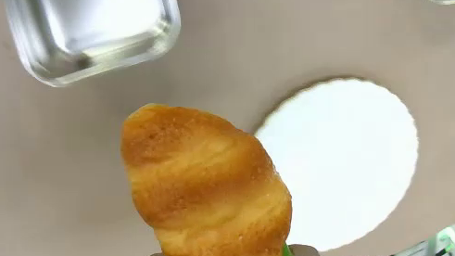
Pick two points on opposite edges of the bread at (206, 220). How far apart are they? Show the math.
Physical size ≈ 4.5 cm
Opposite edges: (159, 243), (282, 183)
Apparent size = √((282 − 159)² + (243 − 183)²) = 137 px
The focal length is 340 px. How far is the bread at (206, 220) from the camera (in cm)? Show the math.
Distance = focal length × physical size ÷ apparent size = 340 × 4.5 ÷ 137 = 11.2 cm
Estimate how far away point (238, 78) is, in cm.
31.9
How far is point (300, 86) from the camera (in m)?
0.330
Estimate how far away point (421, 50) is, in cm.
32.6
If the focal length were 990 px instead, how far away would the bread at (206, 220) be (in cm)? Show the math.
Distance = focal length × physical size ÷ apparent size = 990 × 4.5 ÷ 137 = 32.5 cm
